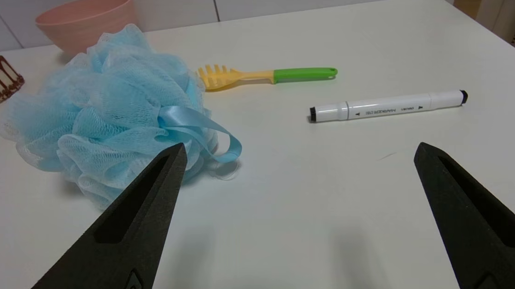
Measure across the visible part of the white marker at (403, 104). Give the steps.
Physical span ~ 15.3 cm
Opposite edges: (311, 114), (466, 98)
Span in the image = sqrt((466 - 311)**2 + (114 - 98)**2) = 156 px
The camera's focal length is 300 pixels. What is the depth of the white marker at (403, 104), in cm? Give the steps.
Distance from the camera = focal length * physical span / span in the image = 300 * 15.3 / 156 = 29.4 cm
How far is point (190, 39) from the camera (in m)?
0.527
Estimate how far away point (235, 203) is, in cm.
24.2
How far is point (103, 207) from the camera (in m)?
0.251
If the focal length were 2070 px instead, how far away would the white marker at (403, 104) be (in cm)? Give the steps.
Distance from the camera = focal length * physical span / span in the image = 2070 * 15.3 / 156 = 203.0 cm
